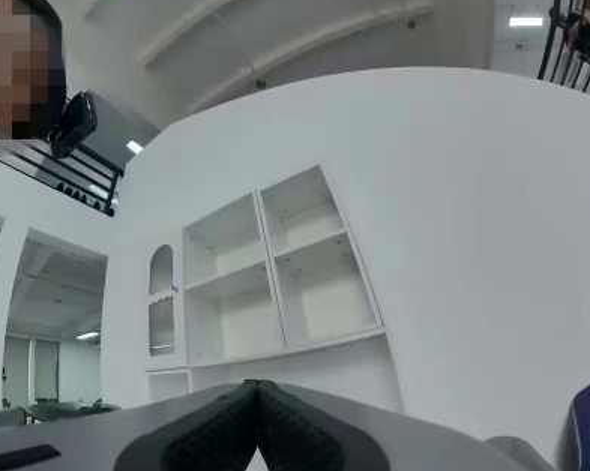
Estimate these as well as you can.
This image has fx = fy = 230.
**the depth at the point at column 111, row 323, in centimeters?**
133.6

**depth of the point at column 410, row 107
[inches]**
46.4

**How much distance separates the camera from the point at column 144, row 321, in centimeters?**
85.7

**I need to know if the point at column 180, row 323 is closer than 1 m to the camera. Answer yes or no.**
Yes

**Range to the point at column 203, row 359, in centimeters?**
78.2

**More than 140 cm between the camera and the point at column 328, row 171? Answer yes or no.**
No

